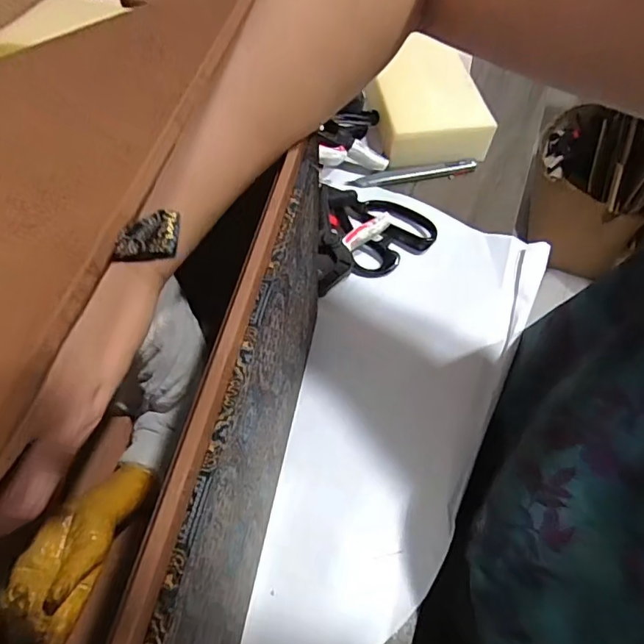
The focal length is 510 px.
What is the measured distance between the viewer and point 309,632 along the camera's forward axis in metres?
0.332

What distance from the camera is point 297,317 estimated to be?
0.346m

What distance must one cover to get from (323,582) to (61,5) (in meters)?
0.872

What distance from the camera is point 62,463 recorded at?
0.228m

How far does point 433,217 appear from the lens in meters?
0.540

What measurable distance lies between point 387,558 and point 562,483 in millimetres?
158

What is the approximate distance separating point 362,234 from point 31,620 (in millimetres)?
382

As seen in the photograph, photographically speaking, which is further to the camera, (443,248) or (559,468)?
(443,248)

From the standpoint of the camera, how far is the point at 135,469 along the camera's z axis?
30.4cm

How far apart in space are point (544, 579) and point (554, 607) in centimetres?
1.2

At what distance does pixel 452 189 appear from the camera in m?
0.606

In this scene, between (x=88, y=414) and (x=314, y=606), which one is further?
(x=314, y=606)

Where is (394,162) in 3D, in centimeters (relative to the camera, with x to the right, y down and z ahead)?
(8.7, -19.3, 61.2)

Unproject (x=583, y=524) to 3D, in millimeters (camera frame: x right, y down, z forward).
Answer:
(126, 98, 246)

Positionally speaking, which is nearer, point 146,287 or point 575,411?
point 575,411

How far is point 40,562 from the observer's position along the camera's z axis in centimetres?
25.0

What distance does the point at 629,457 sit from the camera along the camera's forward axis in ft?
0.749

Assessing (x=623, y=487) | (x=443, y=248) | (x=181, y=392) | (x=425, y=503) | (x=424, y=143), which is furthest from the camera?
(x=424, y=143)

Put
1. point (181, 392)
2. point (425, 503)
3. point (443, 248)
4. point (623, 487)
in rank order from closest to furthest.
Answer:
point (623, 487) < point (181, 392) < point (425, 503) < point (443, 248)

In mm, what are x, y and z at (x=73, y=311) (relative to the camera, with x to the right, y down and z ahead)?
(-61, -3, 126)

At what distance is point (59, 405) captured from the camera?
9.03 inches

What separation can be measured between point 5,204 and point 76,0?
0.787 meters

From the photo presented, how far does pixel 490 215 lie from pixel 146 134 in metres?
0.512
